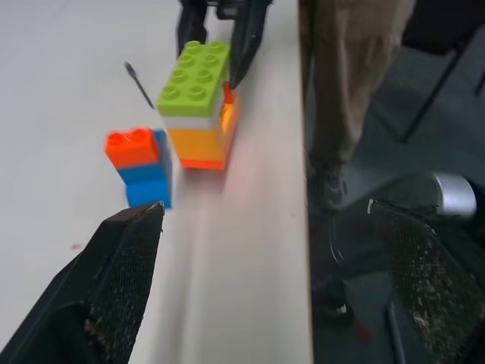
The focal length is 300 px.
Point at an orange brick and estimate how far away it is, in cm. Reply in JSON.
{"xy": [130, 148], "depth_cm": 18.9}
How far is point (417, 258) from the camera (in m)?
0.076
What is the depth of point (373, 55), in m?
0.627
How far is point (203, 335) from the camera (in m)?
0.173
